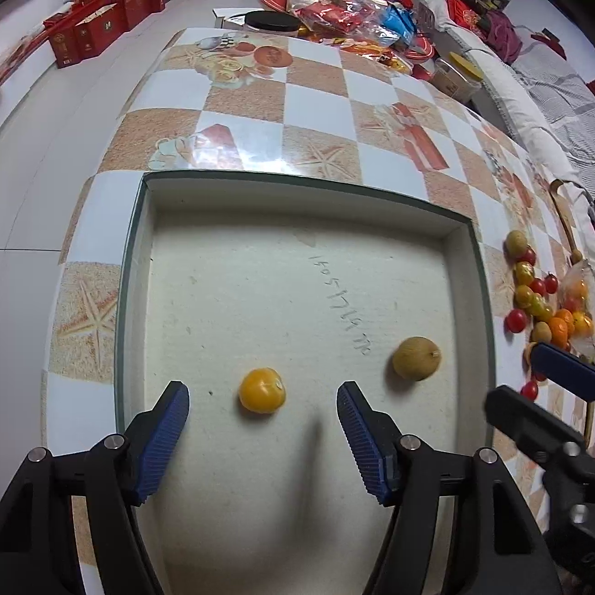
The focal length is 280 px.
Q: Give your best guess for how wide the small yellow tomato at (261,391) is. Report lengths in cm.
A: 2.1 cm
Q: what depth is the small yellow tomato at (261,391) at
Report lengths in cm.
A: 12.4 cm
